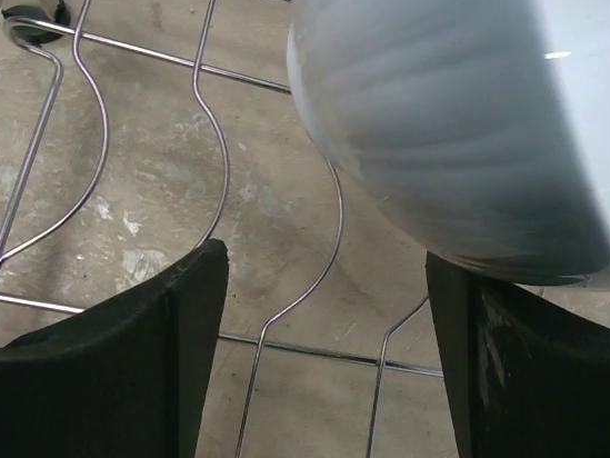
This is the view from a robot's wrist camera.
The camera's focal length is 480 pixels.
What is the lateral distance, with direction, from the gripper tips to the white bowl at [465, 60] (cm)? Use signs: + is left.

-2.1

